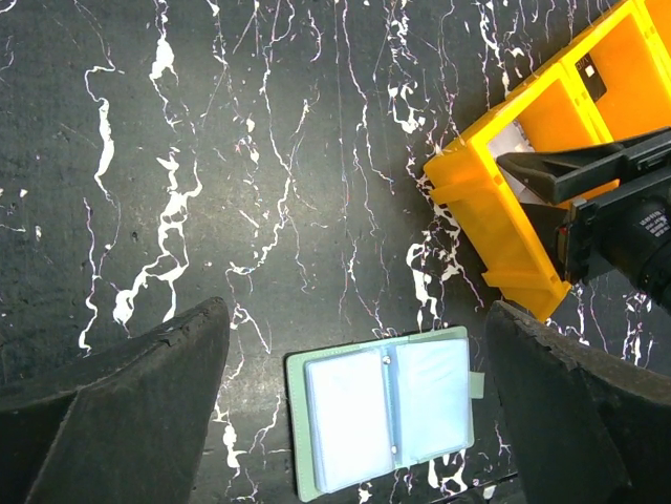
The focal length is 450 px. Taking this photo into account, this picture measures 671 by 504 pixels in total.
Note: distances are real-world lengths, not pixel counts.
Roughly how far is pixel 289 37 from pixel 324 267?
0.173 m

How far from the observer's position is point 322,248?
0.342 m

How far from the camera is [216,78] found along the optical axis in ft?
1.043

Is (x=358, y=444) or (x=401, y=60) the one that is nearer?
(x=358, y=444)

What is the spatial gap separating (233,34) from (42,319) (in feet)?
0.731

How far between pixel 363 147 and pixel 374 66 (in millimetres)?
69

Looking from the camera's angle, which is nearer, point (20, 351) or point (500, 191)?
point (20, 351)

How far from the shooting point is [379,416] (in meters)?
0.340

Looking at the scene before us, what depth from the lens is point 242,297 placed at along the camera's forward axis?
31.7cm

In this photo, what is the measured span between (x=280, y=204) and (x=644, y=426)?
287 mm

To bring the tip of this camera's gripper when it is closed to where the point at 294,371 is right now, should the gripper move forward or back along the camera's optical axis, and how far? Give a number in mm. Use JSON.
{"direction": "forward", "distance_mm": 174}

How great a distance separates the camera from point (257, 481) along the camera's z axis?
31.5 centimetres

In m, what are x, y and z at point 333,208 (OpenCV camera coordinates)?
(-0.001, -0.033, 0.347)

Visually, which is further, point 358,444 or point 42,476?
point 358,444

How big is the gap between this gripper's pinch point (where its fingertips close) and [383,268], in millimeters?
214

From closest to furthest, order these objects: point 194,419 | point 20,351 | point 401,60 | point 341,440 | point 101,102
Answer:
point 194,419
point 20,351
point 101,102
point 341,440
point 401,60

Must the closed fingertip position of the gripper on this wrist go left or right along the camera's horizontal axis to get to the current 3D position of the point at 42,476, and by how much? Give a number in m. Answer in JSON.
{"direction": "left", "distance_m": 0.048}

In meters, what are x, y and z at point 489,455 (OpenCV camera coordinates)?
(0.137, 0.181, 0.392)

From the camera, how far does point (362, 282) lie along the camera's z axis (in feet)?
1.157

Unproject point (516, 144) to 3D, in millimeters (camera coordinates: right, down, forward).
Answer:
(158, -94, 386)

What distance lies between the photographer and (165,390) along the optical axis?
0.103 m

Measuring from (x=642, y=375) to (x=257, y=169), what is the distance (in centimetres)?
28.1

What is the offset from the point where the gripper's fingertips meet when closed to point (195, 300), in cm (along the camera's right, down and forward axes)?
(-9.9, 1.3, 15.6)

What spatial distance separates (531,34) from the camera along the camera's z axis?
1.433 feet

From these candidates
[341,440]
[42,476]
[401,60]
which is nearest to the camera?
[42,476]

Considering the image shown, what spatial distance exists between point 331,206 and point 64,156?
0.175 metres

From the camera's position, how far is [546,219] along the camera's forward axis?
14.44 inches
